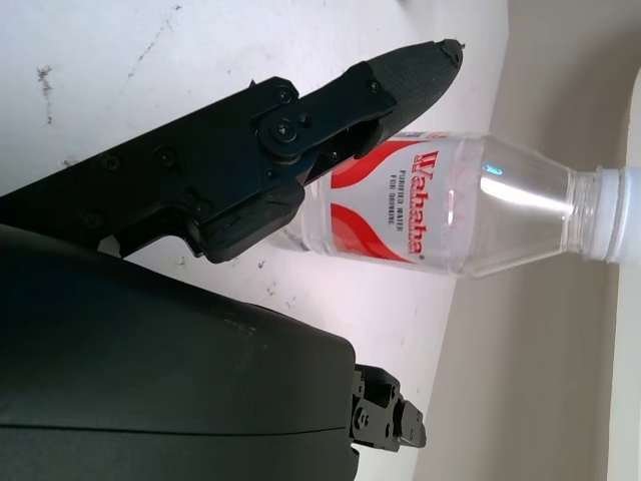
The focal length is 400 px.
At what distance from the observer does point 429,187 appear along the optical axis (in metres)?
0.17

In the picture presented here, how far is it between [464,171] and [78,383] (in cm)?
15.4

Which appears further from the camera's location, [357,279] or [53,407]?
[357,279]

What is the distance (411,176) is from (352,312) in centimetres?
18.3

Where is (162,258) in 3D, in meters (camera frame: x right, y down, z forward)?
(-0.071, 0.007, 0.167)

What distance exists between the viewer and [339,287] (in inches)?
12.13

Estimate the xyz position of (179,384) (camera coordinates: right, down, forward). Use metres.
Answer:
(-0.023, 0.022, 0.060)

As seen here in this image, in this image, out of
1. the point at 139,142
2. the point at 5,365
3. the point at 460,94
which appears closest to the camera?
the point at 5,365

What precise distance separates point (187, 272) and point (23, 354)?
0.14 metres

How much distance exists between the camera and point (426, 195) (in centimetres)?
17.2

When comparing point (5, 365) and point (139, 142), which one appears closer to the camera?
point (5, 365)

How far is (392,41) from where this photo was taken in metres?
0.35

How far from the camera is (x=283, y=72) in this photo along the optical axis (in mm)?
222

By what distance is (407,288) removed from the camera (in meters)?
0.45

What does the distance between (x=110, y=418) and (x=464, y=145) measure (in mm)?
162

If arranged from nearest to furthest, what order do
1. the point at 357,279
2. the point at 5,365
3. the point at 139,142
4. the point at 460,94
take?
1. the point at 5,365
2. the point at 139,142
3. the point at 357,279
4. the point at 460,94

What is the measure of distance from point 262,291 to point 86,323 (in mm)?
178

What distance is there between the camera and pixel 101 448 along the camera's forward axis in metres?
0.05

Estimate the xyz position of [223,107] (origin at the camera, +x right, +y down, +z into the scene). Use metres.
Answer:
(-0.020, -0.026, 0.076)

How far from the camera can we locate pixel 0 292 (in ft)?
0.15

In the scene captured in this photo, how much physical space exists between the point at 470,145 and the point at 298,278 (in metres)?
0.14

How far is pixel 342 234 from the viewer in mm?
201
